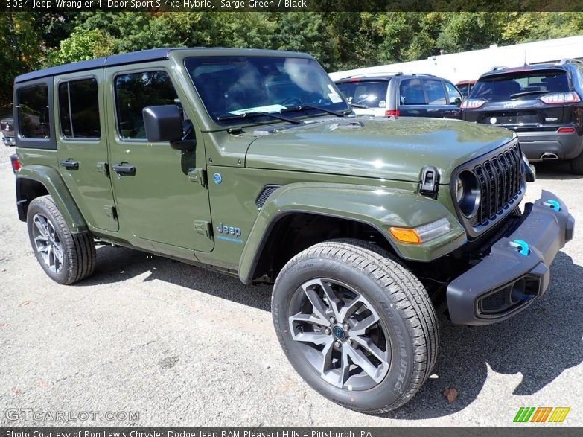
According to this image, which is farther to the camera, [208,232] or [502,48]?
[502,48]

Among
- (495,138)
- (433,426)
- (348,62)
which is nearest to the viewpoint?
(433,426)

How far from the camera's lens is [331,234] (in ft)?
9.83

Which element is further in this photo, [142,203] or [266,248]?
[142,203]

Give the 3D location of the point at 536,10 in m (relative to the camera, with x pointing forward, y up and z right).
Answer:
(40.53, 18.46, 21.77)

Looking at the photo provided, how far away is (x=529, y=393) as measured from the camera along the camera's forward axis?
2510 millimetres

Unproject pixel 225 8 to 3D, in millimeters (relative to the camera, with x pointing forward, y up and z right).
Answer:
(27693, 12729, -3973)

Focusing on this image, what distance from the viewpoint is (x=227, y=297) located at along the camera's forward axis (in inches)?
155

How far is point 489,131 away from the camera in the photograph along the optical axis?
3021 millimetres

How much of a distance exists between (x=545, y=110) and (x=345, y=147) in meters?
5.72

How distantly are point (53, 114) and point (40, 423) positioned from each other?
2679 mm

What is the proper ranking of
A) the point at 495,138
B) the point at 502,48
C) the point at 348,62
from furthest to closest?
the point at 348,62, the point at 502,48, the point at 495,138

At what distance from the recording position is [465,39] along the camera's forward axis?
1665 inches

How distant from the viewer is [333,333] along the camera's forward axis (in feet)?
8.34

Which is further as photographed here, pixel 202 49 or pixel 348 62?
pixel 348 62

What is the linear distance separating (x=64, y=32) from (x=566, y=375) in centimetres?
2973

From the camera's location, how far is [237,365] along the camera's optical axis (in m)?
2.98

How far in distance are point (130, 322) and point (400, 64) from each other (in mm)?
22629

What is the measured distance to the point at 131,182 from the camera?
3.46 m

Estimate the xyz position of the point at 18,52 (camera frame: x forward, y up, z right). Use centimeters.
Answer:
(2271, 825, -1354)

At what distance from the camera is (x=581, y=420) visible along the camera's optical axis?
2294mm

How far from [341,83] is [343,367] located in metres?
6.72

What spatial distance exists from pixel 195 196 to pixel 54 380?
150 centimetres
